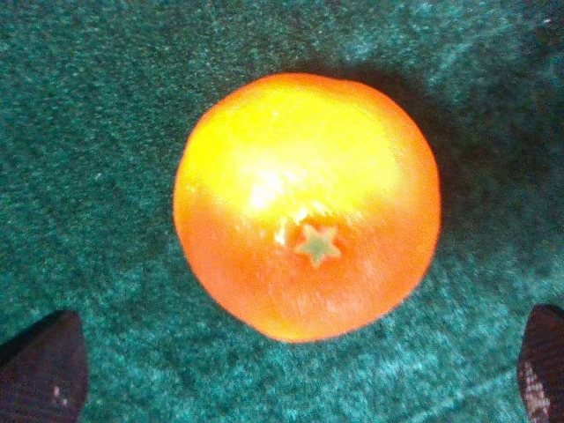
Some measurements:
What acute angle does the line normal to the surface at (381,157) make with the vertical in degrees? 34
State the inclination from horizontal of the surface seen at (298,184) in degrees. 22
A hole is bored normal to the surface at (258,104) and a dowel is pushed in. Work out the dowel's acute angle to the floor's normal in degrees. 58
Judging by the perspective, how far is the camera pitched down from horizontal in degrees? 68
